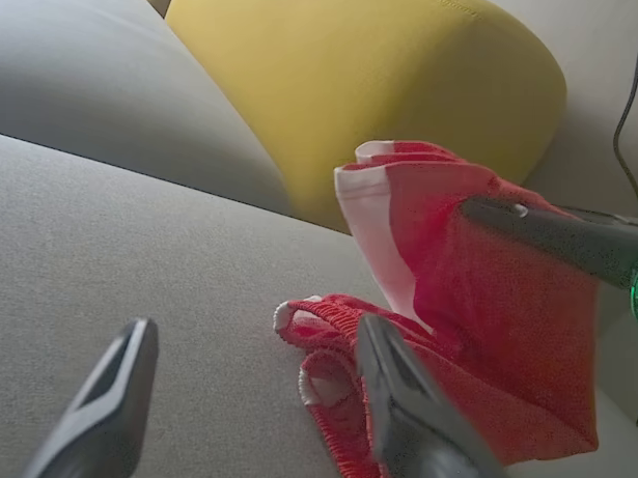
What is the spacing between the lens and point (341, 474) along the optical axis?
256 millimetres

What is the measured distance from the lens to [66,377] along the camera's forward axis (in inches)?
8.16

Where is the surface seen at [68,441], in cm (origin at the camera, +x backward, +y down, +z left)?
(-6.7, 2.9, 3.6)

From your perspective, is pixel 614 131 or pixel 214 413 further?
pixel 614 131

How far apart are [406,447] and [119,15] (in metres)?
1.073

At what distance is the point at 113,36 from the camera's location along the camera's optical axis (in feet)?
2.625

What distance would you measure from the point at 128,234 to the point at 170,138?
1.120 feet

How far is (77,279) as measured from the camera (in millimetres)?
262

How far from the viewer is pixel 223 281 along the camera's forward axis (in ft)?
1.117

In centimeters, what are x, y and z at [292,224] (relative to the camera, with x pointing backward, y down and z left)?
(-53.0, -1.5, 2.9)

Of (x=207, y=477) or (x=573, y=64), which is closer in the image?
(x=207, y=477)

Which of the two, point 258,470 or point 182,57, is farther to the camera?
point 182,57

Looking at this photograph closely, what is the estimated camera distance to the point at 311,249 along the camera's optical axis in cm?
47.9

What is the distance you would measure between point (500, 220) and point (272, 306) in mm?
154

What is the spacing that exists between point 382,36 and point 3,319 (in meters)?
0.683

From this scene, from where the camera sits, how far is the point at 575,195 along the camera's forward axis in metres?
0.830

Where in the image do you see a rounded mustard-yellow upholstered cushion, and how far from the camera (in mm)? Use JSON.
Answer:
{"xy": [359, 50], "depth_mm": 795}

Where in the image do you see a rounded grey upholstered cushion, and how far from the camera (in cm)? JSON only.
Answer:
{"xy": [4, 29], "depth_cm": 59.3}

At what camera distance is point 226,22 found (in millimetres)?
1174
